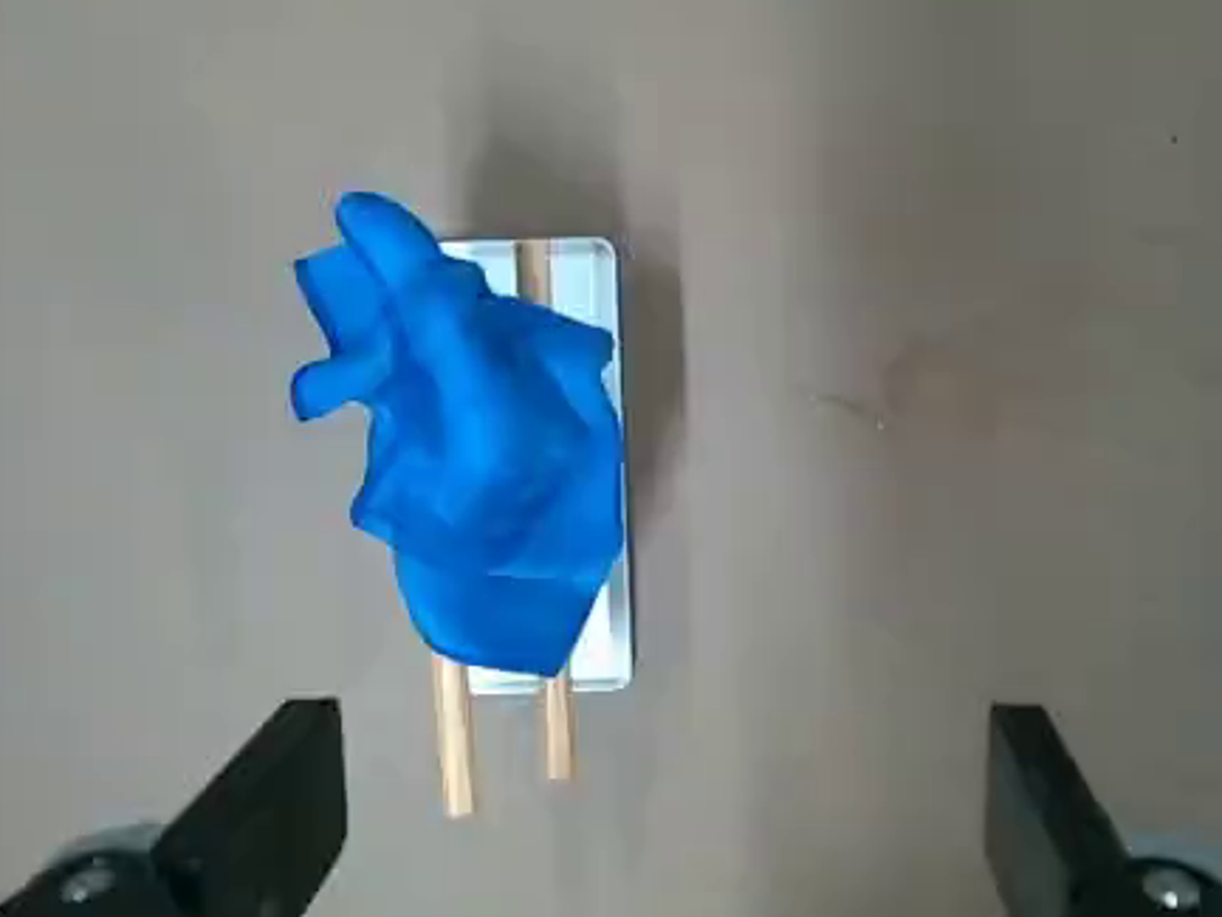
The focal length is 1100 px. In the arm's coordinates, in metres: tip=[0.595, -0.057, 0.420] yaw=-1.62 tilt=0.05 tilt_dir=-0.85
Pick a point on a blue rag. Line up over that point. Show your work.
Blue rag: pixel (489, 492)
Where the gripper would land: (700, 388)
Error right in the image ~ -0.076 m
Error up in the image ~ -0.020 m
Image right, in the arm's axes = (cos(yaw), sin(yaw)) = (cos(-1.62), sin(-1.62)) = (-0.049, -0.999)
Image up, in the arm's axes = (-sin(yaw), cos(yaw)) = (0.999, -0.049)
Move = error right * image right + error up * image up = -0.076 * (-0.049, -0.999) + (-0.020) * (0.999, -0.049) = (-0.016, 0.077) m
New position = tip + move = (0.595, -0.057) + (-0.016, 0.077) = (0.579, 0.020) m
Length of the move = sqrt((-0.016)**2 + 0.077**2) = 0.079 m
Lined up before moving (within 0.02 m)? 0.079 >= 0.02, so no
